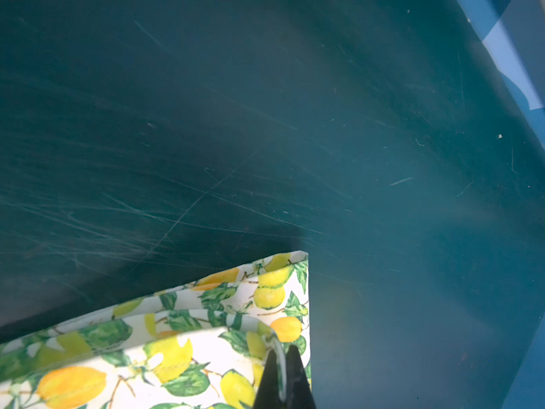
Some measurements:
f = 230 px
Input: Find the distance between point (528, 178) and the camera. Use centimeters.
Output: About 28.6 centimeters.
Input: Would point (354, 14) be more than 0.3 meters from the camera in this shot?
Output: no
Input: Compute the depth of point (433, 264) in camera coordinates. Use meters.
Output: It's 0.231 meters away.
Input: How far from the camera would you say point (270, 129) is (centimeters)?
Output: I'd say 13.7 centimeters.
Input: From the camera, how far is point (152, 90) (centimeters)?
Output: It's roughly 11.2 centimeters from the lens.
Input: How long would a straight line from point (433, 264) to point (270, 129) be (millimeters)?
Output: It comes to 220 millimeters.
